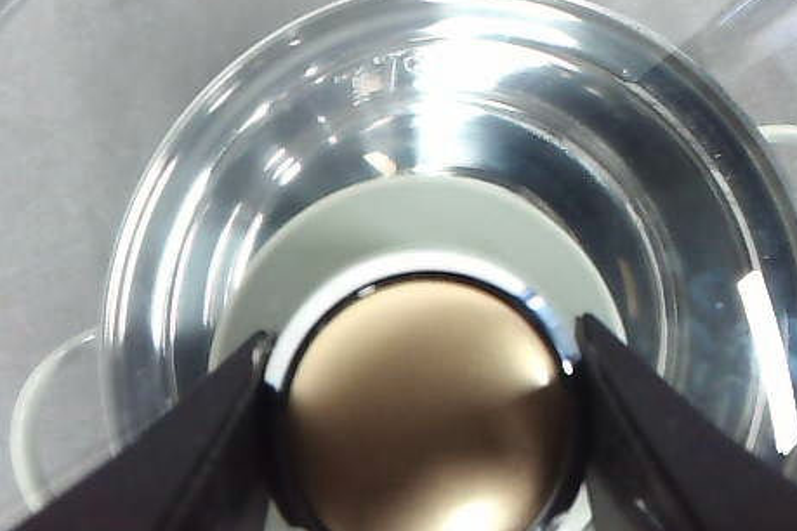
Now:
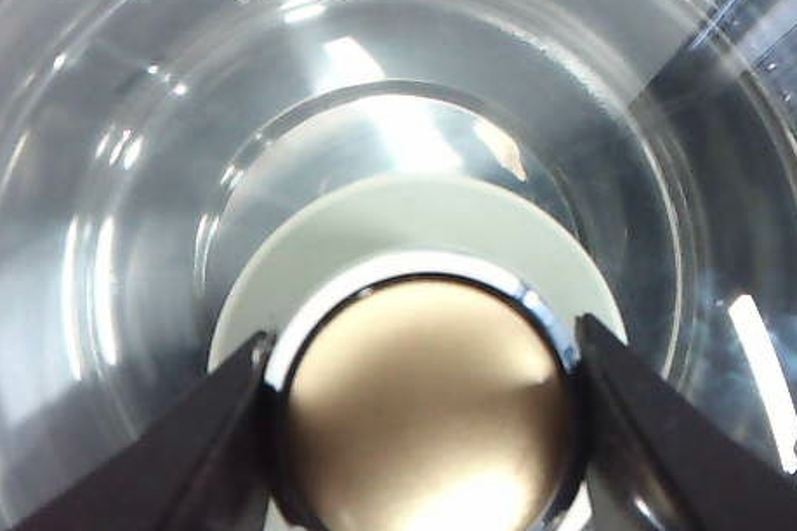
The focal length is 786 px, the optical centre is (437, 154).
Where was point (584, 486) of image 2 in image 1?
moved
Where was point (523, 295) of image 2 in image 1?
moved
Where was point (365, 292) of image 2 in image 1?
moved
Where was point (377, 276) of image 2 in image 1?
moved
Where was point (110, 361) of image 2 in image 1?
hidden
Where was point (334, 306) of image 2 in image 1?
moved
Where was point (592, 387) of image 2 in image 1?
on the gripper
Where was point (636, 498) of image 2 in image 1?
on the gripper
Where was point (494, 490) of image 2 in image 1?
moved
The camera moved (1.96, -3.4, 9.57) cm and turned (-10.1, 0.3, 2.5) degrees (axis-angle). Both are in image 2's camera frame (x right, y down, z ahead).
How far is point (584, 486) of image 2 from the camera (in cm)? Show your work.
Same point in image 1: it moved, so can't triangulate
Estimated depth ≈ 11.5 cm
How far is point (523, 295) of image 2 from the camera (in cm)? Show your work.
Same point in image 1: it moved, so can't triangulate
Estimated depth ≈ 11.0 cm
